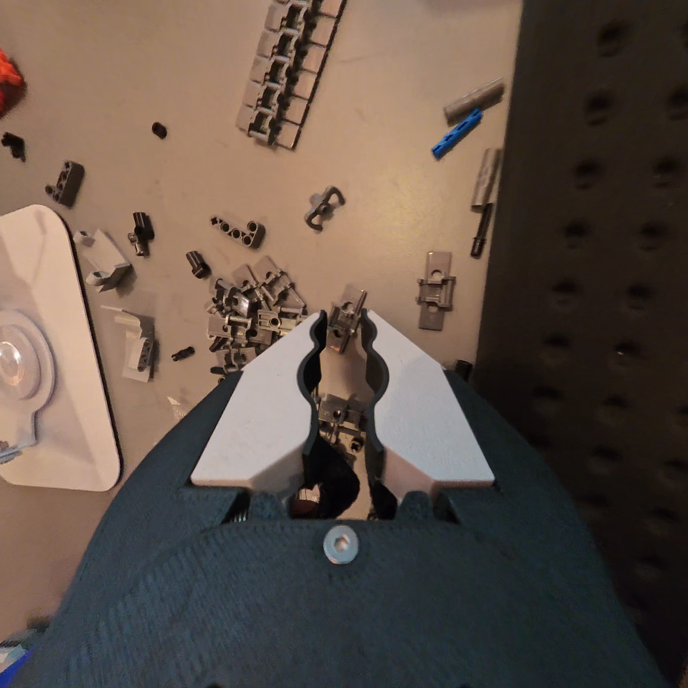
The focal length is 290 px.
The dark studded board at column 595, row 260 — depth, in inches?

4.4 in

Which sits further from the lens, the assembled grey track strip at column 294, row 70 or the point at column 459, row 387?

the assembled grey track strip at column 294, row 70

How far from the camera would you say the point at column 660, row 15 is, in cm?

9.6 cm

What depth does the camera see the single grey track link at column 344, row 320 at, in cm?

16.2 cm

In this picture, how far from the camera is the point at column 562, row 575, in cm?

4.9 cm

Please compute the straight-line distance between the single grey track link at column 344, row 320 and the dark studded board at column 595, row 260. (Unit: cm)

11.1 cm

